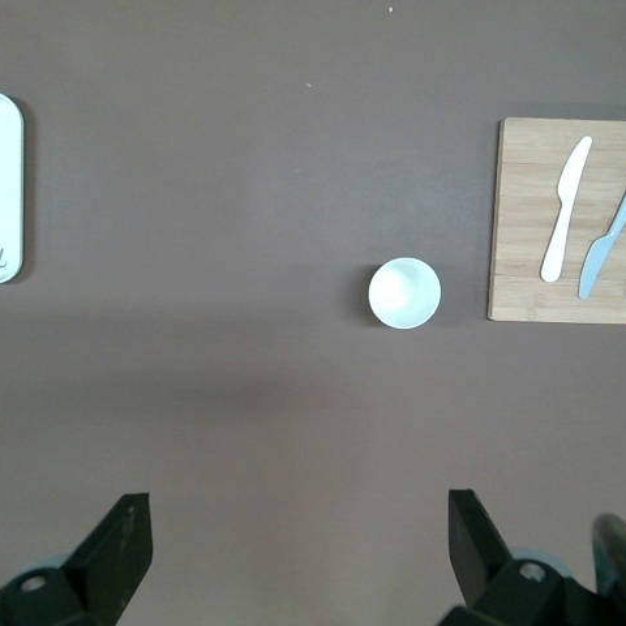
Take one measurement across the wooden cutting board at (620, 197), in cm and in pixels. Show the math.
Physical span ≈ 23.8 cm
Endpoints: (617, 322), (623, 121)
Span in the image = √((623 - 617)² + (322 - 121)²) = 201 px
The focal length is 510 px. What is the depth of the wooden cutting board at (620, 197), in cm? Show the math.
Depth = focal length · physical span / span in the image = 510 · 23.8 / 201 = 60.4 cm
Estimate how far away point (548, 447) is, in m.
0.649
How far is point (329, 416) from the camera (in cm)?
63.9
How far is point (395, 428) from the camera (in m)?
0.642
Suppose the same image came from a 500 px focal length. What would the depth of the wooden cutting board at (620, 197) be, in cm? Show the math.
Depth = focal length · physical span / span in the image = 500 · 23.8 / 201 = 59.2 cm
